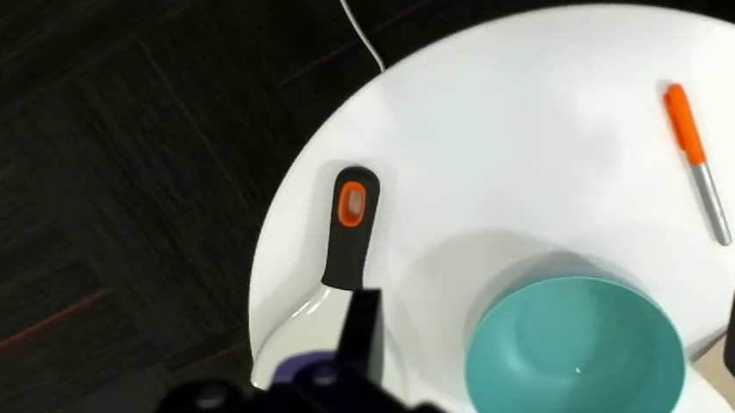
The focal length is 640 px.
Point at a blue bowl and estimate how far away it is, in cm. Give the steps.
Pixel: (577, 349)
Opposite edges: (465, 365), (684, 362)
Apparent size = √((684 − 465)² + (365 − 362)²) = 219 px
True size ≈ 18.3 cm
Distance from the camera = focal length × true size ÷ apparent size = 640 × 18.3 ÷ 219 = 53.5 cm
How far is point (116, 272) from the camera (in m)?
1.430
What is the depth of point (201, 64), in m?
1.237
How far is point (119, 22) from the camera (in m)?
1.224
